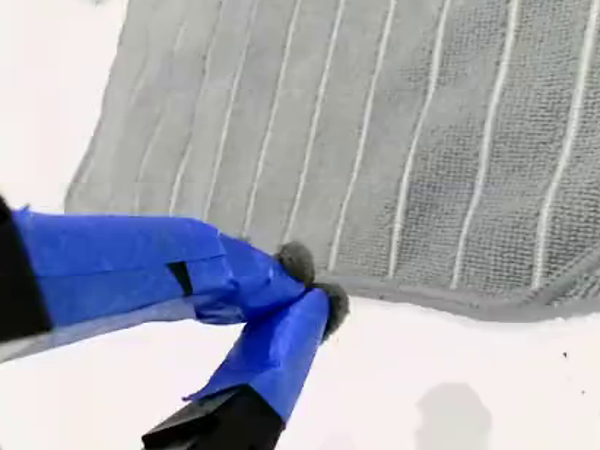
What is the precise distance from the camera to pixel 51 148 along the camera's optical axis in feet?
1.30

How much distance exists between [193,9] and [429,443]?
0.23 meters

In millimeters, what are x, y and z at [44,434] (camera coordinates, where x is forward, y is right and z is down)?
(326, -120, 99)

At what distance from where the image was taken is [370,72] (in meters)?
0.23

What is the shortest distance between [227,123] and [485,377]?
15.8cm

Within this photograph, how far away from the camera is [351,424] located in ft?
0.67

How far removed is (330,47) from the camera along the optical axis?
249 millimetres

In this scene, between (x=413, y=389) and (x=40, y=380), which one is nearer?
(x=413, y=389)

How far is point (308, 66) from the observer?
25.5 centimetres

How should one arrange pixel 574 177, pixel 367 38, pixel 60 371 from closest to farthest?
pixel 574 177 < pixel 367 38 < pixel 60 371

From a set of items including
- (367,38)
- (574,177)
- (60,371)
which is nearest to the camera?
(574,177)

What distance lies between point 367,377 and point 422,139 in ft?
0.25

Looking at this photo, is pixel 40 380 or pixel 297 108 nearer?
pixel 297 108

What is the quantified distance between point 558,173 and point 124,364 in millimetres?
203

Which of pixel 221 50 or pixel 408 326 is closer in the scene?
pixel 408 326

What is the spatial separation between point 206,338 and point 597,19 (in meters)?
0.18

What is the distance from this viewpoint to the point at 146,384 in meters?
0.28

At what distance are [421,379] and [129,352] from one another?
0.491 feet

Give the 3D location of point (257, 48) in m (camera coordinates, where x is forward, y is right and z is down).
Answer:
(0.282, -0.018, -0.074)

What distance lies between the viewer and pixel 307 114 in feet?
0.81

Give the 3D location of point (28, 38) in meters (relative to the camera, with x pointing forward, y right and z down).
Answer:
(0.459, -0.178, -0.123)

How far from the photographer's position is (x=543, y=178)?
17.2 cm

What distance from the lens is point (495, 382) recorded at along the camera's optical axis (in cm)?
17.4
